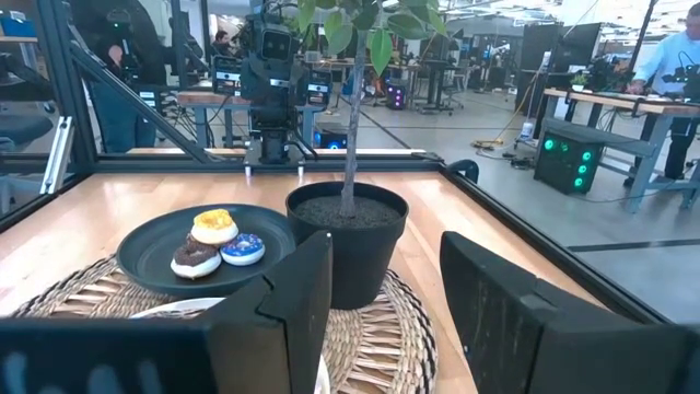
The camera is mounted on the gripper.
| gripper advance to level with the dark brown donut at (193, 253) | 24.6 centimetres |
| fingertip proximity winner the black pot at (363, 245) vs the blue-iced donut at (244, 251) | The black pot |
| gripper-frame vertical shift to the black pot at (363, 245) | 9.5 centimetres down |
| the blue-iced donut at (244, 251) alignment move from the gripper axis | 12.8 centimetres to the left / 14.2 centimetres down |
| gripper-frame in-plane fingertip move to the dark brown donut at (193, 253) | 18.2 centimetres to the left / 14.0 centimetres down |
